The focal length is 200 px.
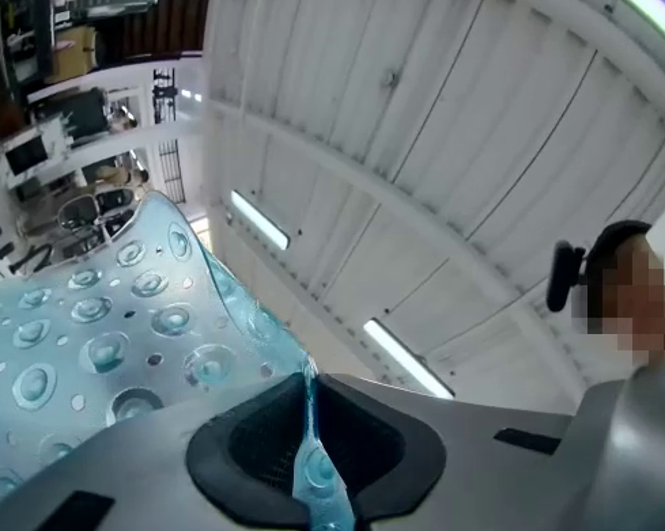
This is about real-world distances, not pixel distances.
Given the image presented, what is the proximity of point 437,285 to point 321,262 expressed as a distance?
1344 millimetres

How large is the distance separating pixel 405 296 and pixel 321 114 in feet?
6.26

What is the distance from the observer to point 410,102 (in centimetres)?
122.9

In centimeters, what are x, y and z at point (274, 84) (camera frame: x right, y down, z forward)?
(-55.9, -194.3, 172.9)

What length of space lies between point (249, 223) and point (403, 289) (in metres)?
2.58

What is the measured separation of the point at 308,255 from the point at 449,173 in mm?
1836

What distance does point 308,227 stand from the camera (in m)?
2.43

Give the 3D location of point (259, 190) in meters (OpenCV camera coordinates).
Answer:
(-1.003, -1.057, 2.658)

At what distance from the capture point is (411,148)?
4.587ft

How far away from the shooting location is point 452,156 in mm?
1262

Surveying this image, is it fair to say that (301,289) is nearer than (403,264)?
No

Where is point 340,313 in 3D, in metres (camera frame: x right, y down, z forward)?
(0.118, 0.647, 2.756)

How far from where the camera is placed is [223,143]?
2648 millimetres

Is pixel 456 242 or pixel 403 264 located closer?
pixel 456 242

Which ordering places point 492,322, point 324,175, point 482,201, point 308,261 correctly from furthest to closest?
point 308,261 > point 324,175 > point 492,322 > point 482,201

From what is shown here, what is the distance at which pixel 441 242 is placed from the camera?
139.0cm

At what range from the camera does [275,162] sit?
2250 millimetres

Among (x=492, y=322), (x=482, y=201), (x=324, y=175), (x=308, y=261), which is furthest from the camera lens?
(x=308, y=261)

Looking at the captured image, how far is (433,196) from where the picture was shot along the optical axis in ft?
4.82

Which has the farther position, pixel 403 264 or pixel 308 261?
pixel 308 261

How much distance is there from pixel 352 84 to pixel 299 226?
62.99 inches

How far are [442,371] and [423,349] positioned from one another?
0.35 metres

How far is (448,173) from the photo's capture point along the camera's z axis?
52.47 inches
